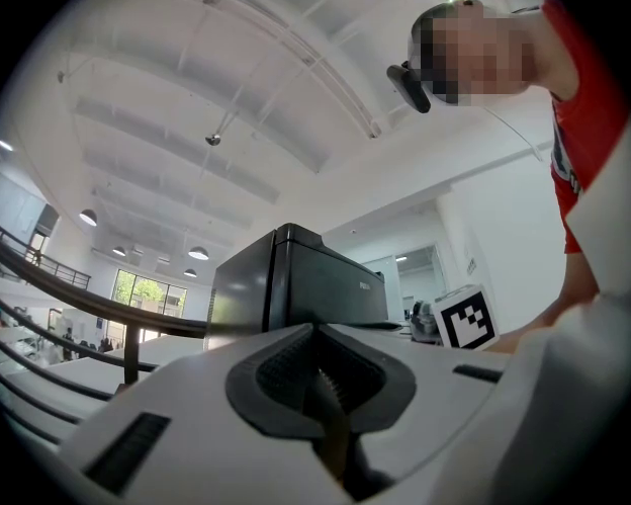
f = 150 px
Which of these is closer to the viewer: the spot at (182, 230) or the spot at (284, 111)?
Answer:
The spot at (284, 111)
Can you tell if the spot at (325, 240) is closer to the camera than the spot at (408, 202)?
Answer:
No
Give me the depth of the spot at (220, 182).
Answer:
3.12 m
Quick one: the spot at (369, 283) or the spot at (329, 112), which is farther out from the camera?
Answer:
The spot at (329, 112)
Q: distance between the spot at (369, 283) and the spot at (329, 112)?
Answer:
2.66 m
